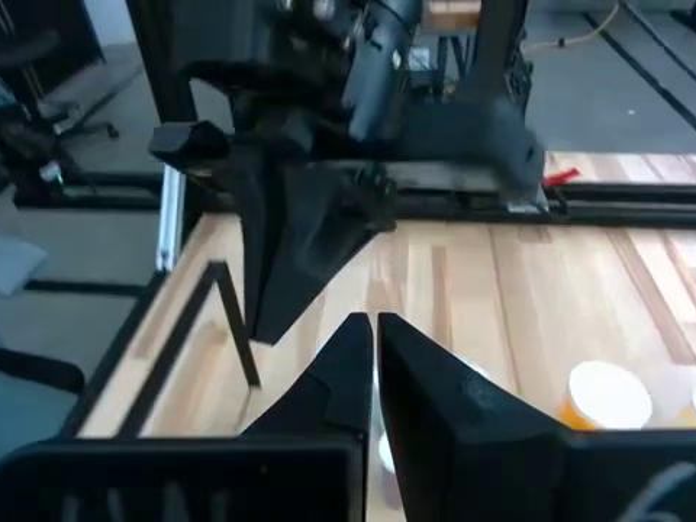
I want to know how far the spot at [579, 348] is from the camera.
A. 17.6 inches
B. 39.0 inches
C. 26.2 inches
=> A.
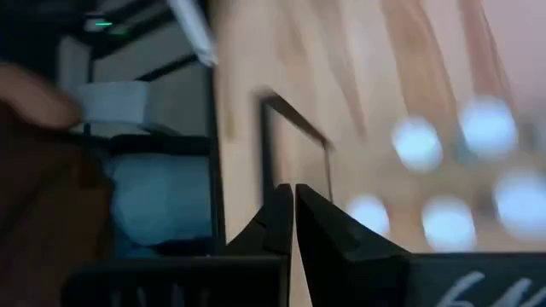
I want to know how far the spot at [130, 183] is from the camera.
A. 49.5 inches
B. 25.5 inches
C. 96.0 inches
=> B.
